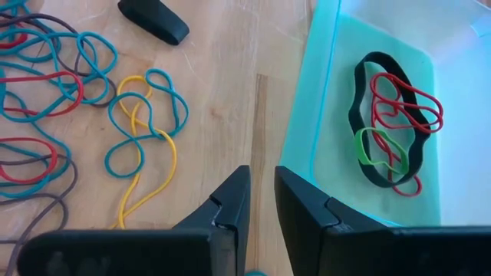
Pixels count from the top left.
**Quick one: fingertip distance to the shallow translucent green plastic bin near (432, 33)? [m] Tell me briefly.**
0.312 m from the fingertips.

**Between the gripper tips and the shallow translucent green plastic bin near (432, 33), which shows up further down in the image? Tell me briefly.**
In the image, the gripper tips appear further down.

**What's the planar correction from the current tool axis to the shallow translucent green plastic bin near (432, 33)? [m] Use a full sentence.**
It's 0.211 m to the right and 0.067 m up in the gripper's frame.

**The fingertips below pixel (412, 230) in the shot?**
No.

